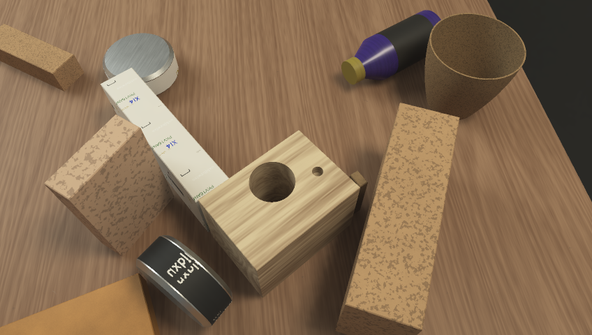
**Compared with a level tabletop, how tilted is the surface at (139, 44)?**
0°

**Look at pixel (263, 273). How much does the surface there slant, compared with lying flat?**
90°

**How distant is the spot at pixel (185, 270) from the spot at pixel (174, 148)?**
129 mm

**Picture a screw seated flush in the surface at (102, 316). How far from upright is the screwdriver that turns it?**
0°

